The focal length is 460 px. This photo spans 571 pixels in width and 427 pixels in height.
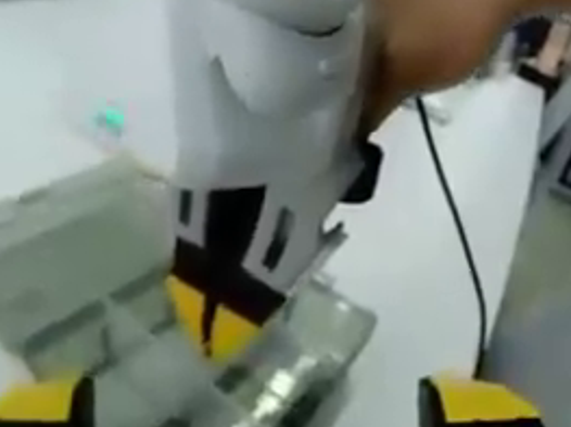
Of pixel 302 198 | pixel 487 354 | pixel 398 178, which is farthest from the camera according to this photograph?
pixel 398 178

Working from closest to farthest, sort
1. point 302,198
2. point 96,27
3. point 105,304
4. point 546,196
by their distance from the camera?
point 302,198 → point 105,304 → point 96,27 → point 546,196

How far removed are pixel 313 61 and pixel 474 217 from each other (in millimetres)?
479

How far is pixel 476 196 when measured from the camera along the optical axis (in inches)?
22.11

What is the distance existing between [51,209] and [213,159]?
0.251 meters

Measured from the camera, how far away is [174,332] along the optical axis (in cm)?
27.7

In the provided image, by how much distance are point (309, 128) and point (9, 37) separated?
32.01 inches

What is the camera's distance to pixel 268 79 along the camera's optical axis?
0.273ft

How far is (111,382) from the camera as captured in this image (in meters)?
0.235

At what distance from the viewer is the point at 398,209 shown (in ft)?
1.580

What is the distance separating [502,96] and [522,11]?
3.826 ft

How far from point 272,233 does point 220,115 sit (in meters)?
0.078

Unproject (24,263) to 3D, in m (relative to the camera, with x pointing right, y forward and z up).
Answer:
(-0.162, 0.255, -0.033)

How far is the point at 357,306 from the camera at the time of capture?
27.1cm

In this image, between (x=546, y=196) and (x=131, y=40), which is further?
(x=546, y=196)

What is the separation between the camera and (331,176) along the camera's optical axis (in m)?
0.151

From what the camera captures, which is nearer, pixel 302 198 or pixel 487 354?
pixel 302 198

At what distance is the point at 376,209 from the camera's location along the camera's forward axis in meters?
0.470

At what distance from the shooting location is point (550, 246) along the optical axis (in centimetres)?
208.8

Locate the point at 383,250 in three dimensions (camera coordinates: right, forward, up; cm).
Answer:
(8.8, 41.0, -3.4)

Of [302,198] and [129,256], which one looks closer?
[302,198]

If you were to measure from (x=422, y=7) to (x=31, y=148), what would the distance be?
40.4 cm

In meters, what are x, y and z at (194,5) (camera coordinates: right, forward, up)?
(-0.018, 0.087, 0.043)
